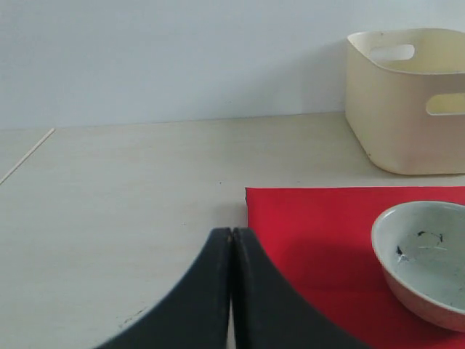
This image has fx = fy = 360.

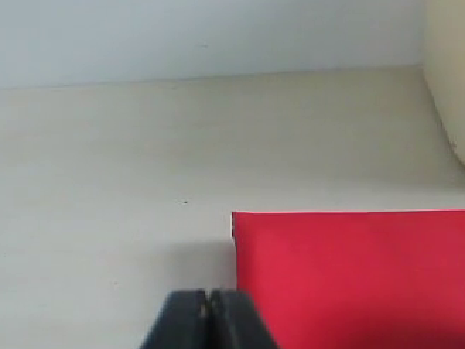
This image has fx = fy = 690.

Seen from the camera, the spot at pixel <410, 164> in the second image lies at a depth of 52 cm.
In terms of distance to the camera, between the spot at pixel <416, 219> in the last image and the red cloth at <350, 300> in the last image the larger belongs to the spot at pixel <416, 219> in the last image.
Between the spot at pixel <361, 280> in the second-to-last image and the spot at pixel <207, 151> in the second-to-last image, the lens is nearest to the spot at pixel <361, 280> in the second-to-last image.
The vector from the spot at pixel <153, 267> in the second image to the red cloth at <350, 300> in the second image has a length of 13 cm.
